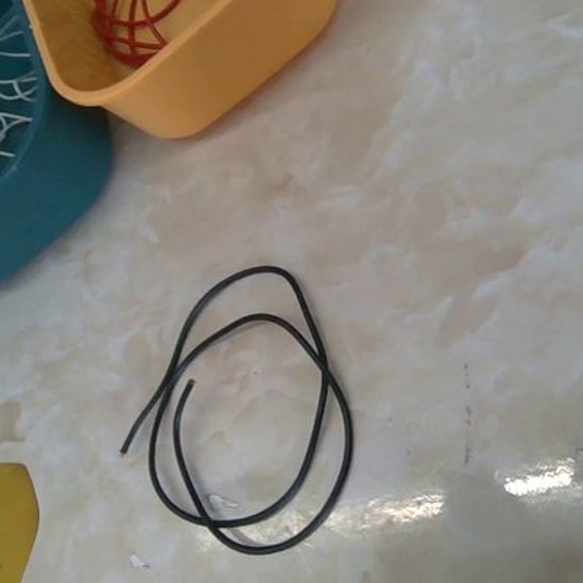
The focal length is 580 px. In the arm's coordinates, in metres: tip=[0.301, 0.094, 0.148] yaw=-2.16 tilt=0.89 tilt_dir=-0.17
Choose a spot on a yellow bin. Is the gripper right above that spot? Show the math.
Yellow bin: pixel (232, 35)
Where the gripper would land: (488, 483)
Error right in the picture ≈ -0.086 m
Error up in the picture ≈ 0.197 m
Picture right, in the arm's axes = (cos(yaw), sin(yaw)) = (cos(-2.16), sin(-2.16)) = (-0.556, -0.831)
Picture up, in the arm's axes = (-sin(yaw), cos(yaw)) = (0.831, -0.556)
Move = error right × picture right + error up × picture up = -0.086 × (-0.556, -0.831) + 0.197 × (0.831, -0.556) = (0.212, -0.038) m
Goal = tip + move = (0.301, 0.094) + (0.212, -0.038) = (0.513, 0.056) m
Length of the move = √(0.212² + (-0.038)²) = 0.215 m
Lined up (within 0.02 m)? 0.215 ≥ 0.02, so no
